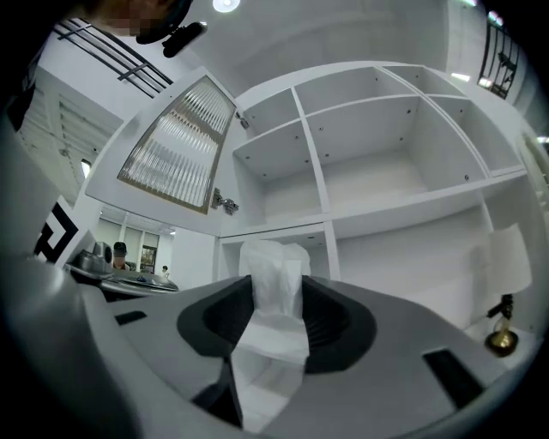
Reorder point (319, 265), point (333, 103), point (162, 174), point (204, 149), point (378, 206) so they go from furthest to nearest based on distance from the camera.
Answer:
point (333, 103) > point (319, 265) > point (204, 149) > point (162, 174) > point (378, 206)

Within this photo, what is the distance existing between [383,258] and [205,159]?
0.618 metres

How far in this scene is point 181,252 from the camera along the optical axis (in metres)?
0.963

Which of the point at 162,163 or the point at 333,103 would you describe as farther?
the point at 333,103

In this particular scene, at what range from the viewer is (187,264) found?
34.17 inches

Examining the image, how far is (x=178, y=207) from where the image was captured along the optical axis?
242mm

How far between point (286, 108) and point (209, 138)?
443 millimetres

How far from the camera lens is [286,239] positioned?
275mm

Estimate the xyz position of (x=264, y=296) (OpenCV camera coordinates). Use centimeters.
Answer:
(-1.0, 7.0, 10.4)

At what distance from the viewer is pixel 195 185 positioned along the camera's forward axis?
288 millimetres

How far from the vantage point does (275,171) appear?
1.840 ft

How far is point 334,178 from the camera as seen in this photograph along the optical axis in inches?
18.94

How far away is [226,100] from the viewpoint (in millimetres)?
443

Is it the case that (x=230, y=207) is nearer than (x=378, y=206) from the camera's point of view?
No

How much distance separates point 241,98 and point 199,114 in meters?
1.226

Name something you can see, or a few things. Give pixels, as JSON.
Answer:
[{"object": "pack", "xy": [275, 256]}]

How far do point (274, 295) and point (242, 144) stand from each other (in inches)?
18.74

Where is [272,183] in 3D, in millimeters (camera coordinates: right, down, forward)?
(-15, -166, 617)
